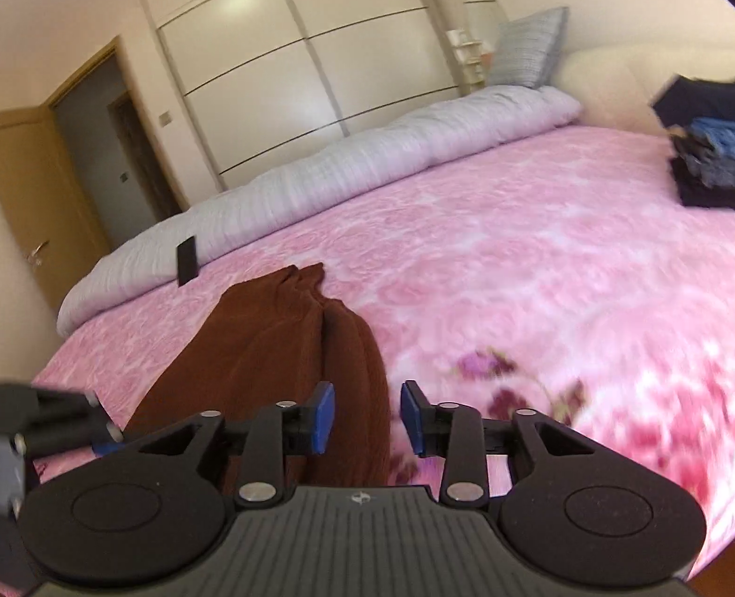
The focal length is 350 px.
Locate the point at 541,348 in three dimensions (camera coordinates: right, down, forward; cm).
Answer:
(12.8, 3.6, 23.2)

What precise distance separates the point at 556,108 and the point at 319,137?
1542 millimetres

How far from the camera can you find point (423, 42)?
1744 mm

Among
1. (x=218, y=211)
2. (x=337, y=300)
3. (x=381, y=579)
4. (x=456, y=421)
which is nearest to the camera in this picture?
(x=381, y=579)

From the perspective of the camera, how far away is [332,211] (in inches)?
33.79

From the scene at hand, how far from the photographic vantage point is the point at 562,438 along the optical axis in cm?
7.3

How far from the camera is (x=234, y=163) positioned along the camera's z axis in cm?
203.2

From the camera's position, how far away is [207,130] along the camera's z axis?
6.258 ft

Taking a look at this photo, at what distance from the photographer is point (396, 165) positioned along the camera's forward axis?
2.897ft

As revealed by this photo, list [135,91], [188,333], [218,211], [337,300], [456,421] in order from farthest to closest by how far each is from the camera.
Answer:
[135,91]
[218,211]
[188,333]
[337,300]
[456,421]

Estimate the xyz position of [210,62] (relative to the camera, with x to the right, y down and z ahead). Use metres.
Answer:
(-1.009, -1.548, 1.705)

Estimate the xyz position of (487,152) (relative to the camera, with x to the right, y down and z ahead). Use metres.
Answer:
(0.336, -0.414, 0.876)

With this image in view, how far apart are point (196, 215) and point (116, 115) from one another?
2.654 meters

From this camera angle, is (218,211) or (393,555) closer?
(393,555)

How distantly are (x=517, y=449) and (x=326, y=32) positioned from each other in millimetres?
2374

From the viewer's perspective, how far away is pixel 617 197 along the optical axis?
395 millimetres

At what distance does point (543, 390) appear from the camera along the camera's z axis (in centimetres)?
19.8

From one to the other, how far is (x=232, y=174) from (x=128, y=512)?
2344 mm

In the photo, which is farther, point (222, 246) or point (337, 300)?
point (222, 246)

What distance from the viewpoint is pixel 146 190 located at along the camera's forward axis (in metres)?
2.730

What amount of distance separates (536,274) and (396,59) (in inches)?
82.35

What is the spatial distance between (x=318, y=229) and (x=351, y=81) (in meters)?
1.633
